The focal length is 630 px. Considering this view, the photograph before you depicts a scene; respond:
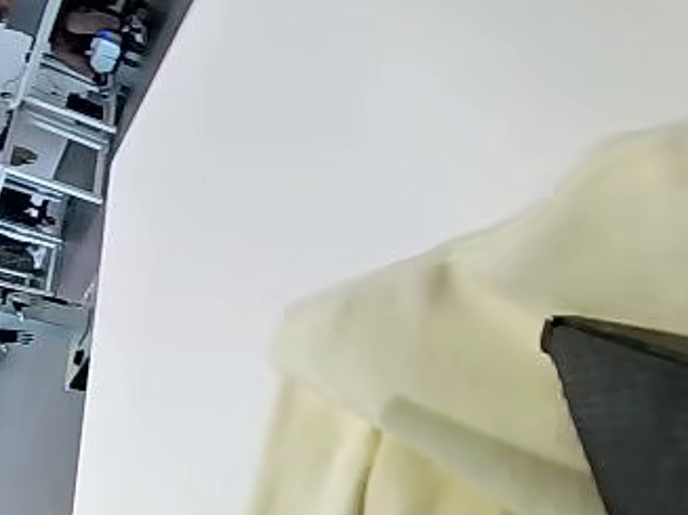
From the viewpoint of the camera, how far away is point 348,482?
0.18 metres

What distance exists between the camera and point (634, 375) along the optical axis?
7.8cm

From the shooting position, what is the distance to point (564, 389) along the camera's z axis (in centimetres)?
9.1

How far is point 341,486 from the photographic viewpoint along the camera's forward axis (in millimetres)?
182

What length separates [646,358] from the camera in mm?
76
